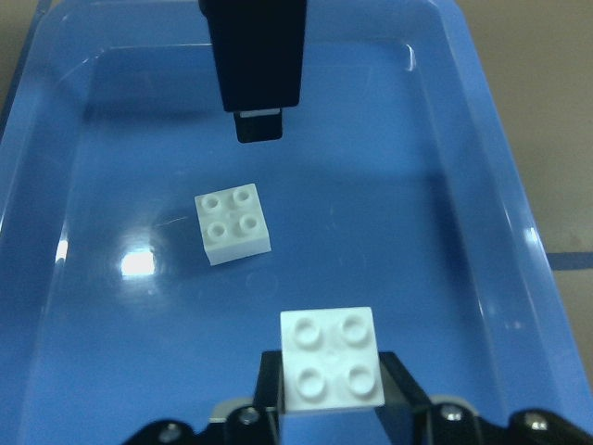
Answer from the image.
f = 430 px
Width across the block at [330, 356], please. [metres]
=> I'd say 0.031 m.
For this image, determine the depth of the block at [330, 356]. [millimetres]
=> Looks like 139 mm.
